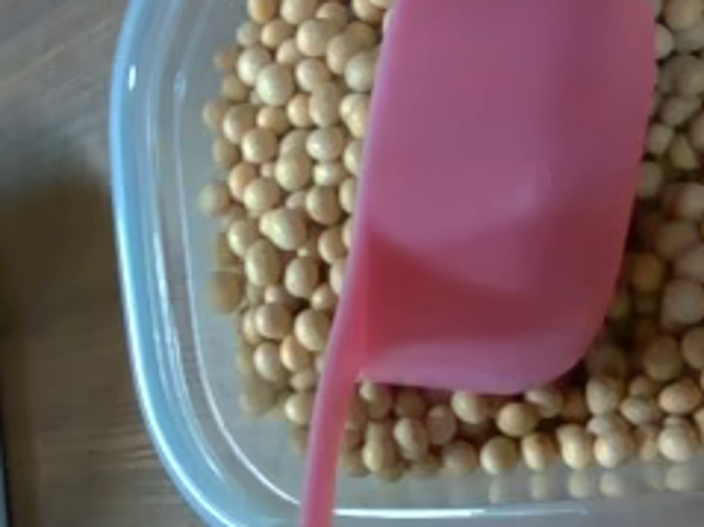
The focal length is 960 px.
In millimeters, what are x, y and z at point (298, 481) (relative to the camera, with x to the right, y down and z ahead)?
(-8, 34, 148)

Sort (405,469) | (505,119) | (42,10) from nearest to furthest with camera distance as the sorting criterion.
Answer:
(505,119)
(405,469)
(42,10)

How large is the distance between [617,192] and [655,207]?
0.075ft

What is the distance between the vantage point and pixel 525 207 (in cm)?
12.1

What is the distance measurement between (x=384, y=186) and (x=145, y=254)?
0.062 m

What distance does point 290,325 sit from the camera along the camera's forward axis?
0.518 ft

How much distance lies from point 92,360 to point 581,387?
0.192m

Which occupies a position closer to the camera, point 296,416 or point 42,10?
point 296,416

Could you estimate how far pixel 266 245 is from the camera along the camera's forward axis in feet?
0.527

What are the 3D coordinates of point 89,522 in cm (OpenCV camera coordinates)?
(-8.2, 8.1, 29.1)

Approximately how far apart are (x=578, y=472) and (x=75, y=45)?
234 millimetres

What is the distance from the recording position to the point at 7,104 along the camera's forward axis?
332 mm

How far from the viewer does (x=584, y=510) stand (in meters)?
0.121

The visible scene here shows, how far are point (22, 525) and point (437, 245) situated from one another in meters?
0.248

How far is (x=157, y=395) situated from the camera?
0.525ft

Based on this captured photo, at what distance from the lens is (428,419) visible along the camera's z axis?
0.148 meters

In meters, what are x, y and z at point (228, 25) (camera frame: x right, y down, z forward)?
(-0.021, -0.041, 0.167)

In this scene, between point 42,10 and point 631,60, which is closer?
point 631,60

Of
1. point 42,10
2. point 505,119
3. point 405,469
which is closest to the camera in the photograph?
point 505,119

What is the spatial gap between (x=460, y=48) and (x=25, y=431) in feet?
0.805

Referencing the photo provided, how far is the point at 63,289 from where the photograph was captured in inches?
12.05

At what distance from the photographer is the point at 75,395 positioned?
0.299 meters
